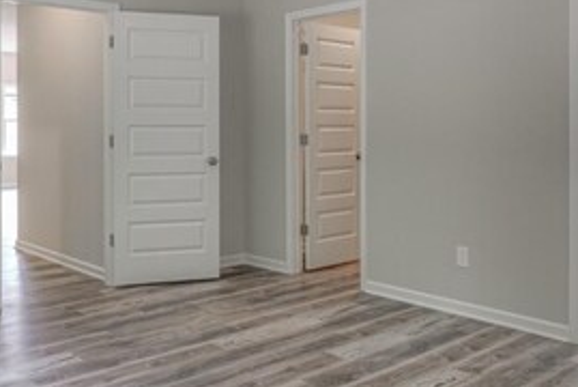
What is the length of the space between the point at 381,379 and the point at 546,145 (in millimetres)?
1638

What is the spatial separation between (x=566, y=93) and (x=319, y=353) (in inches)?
77.9

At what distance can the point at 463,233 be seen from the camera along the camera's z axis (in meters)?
4.21

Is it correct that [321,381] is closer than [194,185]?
Yes

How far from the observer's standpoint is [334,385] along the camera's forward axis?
315 centimetres

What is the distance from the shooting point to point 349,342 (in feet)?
12.3

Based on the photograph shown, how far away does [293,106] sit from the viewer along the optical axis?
528 cm

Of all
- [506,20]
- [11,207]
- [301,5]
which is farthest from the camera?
[11,207]

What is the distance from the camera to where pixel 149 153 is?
498 cm

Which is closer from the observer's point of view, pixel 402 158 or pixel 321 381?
pixel 321 381

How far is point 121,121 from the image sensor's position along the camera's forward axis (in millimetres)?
4865

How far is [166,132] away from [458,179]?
88.1 inches

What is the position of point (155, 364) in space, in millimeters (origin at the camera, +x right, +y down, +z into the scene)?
(-690, 870, 3415)

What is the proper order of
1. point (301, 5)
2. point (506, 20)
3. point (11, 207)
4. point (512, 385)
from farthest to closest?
point (11, 207)
point (301, 5)
point (506, 20)
point (512, 385)

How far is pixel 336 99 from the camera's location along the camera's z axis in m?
5.59

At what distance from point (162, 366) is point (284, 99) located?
2620 millimetres

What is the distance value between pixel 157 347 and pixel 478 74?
2.51 meters

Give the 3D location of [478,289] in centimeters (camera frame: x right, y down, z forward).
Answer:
(118, 59, 416)

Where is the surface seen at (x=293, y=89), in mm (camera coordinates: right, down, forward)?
(30, -860, 5265)

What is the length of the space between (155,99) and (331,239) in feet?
6.36

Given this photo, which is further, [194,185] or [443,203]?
[194,185]

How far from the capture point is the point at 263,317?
424cm

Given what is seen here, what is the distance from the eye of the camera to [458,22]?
409cm
